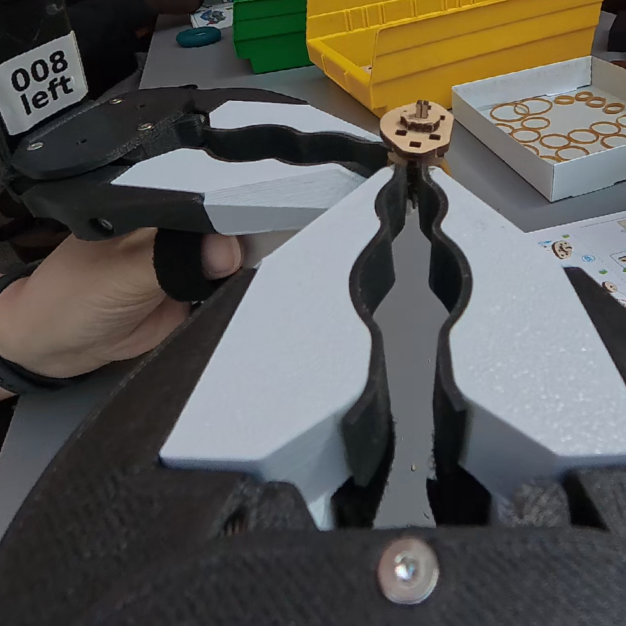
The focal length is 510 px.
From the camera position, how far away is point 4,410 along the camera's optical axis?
0.519 metres

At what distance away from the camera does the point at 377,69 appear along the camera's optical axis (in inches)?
17.49

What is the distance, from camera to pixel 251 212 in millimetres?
166

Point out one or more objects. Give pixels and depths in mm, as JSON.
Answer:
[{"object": "white tray", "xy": [553, 177], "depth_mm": 337}, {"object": "yellow bin", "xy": [467, 30], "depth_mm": 442}, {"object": "assembly", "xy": [414, 127], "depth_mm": 143}, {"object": "green bin", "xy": [268, 11], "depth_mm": 651}]

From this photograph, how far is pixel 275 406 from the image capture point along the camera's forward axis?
0.077 meters

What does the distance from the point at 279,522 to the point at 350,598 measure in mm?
13

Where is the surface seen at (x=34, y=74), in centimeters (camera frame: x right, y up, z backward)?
(-10.4, 9.4, -21.0)

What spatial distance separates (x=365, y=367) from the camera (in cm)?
7.9

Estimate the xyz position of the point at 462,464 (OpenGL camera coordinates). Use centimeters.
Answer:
(2.3, -2.1, -7.8)

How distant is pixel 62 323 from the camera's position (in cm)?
26.0

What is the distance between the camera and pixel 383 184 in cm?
11.7

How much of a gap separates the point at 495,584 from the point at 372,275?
6.0 cm

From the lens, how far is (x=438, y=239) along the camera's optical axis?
0.099 meters
